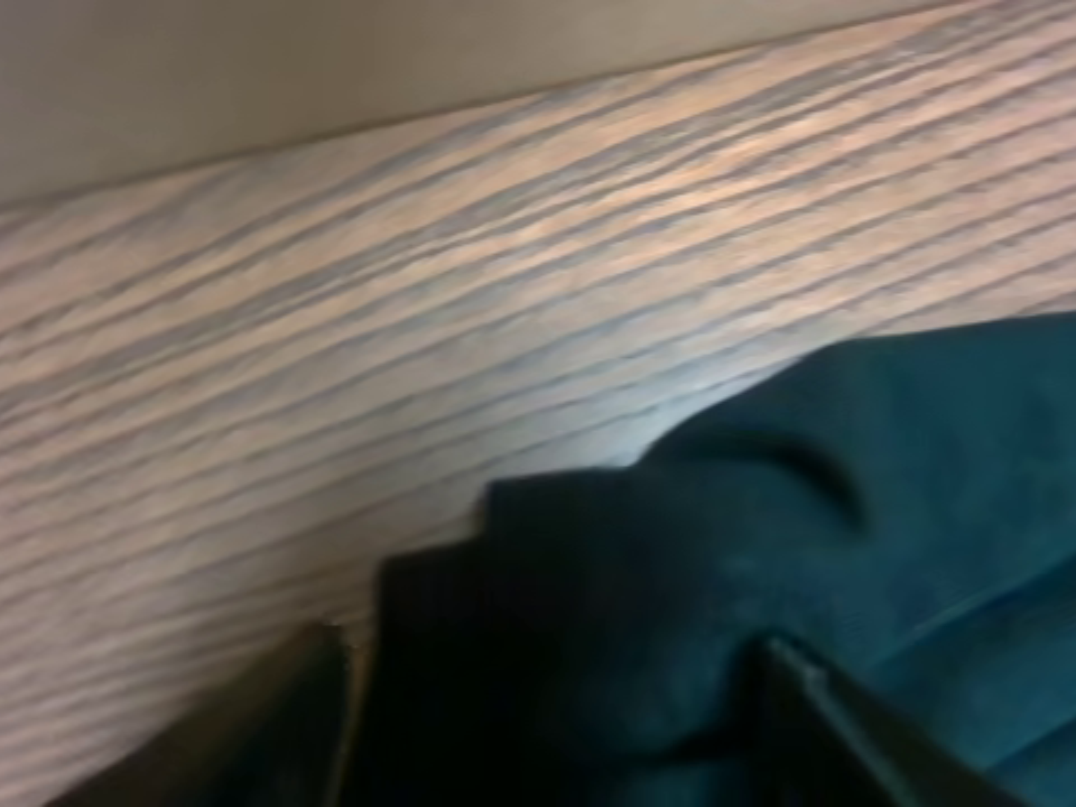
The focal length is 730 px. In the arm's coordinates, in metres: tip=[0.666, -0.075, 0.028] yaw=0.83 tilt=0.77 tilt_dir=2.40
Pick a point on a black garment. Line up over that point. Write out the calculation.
Black garment: at (935, 527)
Going straight down, the gripper lands at: (550, 661)
Gap right in the picture ≈ 0.062 m
Gap up in the picture ≈ 0.021 m
Picture right, in the arm's axes = (cos(yaw), sin(yaw)) = (cos(0.83), sin(0.83)) = (0.675, 0.738)
Picture up, in the arm's axes = (-sin(yaw), cos(yaw)) = (-0.738, 0.675)
Move = gap right * picture right + gap up * picture up = 0.062 * (0.675, 0.738) + 0.021 * (-0.738, 0.675) = (0.026, 0.060) m
Goal = tip + move = (0.666, -0.075) + (0.026, 0.060) = (0.692, -0.015) m
Length of the move = sqrt(0.026^2 + 0.060^2) = 0.065 m
Lined up already (within 0.02 m)? 0.065 >= 0.02, so no
